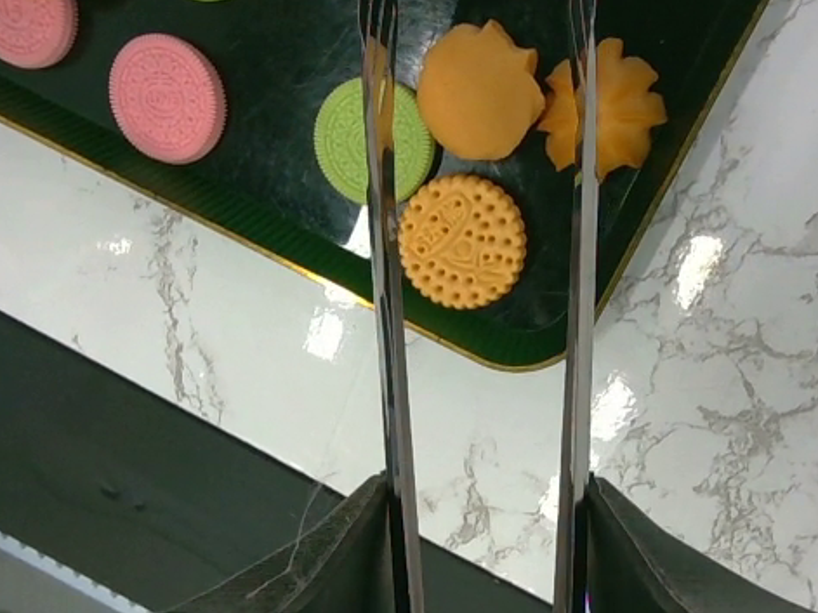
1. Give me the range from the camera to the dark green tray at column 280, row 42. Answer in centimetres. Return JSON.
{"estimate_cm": 24.2}
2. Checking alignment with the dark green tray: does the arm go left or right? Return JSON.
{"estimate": "left"}
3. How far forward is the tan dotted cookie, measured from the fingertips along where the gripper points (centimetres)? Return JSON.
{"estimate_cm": 12.1}
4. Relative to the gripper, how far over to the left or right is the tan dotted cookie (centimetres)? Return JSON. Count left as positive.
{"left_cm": 0.9}
